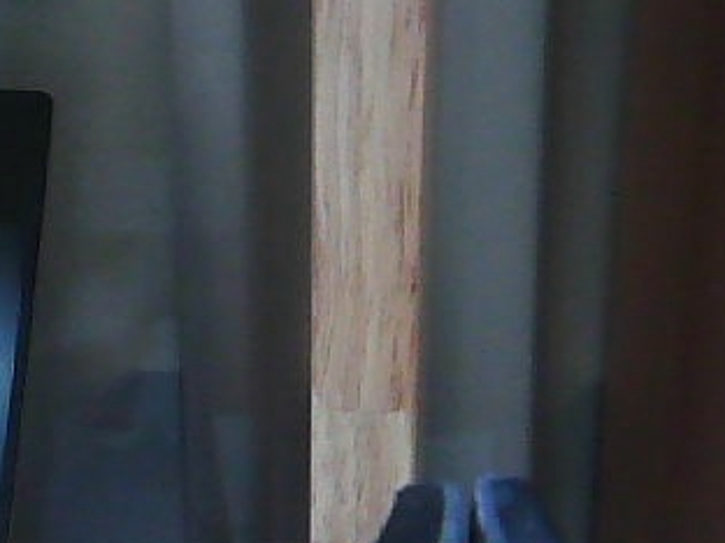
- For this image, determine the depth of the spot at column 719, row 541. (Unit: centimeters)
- 49.6 cm
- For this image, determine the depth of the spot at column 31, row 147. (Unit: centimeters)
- 54.2 cm
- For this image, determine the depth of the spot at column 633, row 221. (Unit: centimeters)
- 61.8 cm
